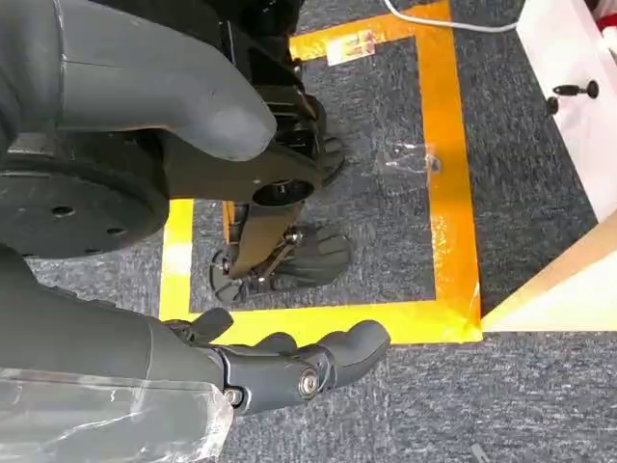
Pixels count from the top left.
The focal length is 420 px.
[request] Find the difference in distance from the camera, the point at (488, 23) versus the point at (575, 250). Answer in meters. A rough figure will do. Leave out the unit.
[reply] 0.51
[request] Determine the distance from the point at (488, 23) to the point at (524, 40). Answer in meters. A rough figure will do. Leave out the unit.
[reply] 0.07
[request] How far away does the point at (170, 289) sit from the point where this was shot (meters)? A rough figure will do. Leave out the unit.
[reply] 0.75
